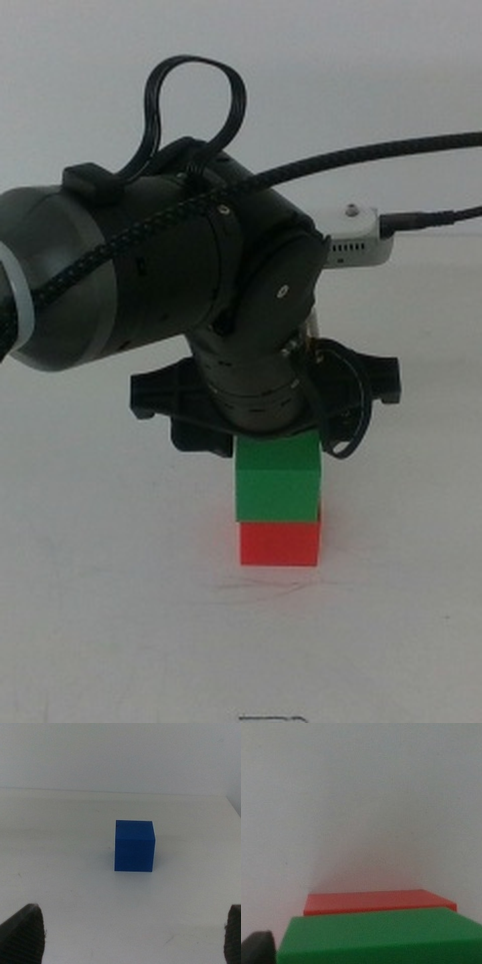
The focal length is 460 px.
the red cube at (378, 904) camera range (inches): 7.1
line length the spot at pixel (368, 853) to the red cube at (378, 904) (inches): 1.0
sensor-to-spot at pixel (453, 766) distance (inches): 7.8
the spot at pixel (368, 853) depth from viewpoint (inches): 7.7
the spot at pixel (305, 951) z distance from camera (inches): 4.1
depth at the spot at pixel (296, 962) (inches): 4.0
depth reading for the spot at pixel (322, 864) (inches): 7.7
